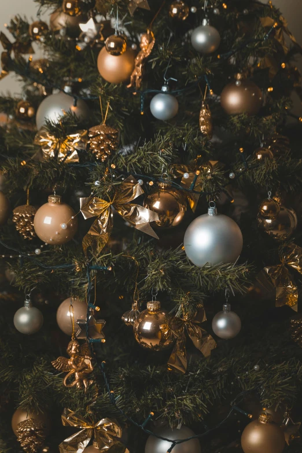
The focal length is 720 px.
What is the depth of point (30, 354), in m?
1.12
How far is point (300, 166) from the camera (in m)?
1.03
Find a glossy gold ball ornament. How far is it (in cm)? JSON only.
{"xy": [153, 327], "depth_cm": 98.4}
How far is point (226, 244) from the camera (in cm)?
97.6
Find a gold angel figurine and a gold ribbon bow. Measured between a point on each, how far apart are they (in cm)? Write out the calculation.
Gold angel figurine: pixel (142, 59), depth ≈ 103.3 cm
Gold ribbon bow: pixel (121, 209), depth ≈ 98.6 cm
Offset across the image ≈ 21.8 cm
Depth offset = 103.3 − 98.6 = 4.7 cm
Distance = √(offset across the image² + depth offset²) = √(21.8² + 4.7²) = 22.3 cm
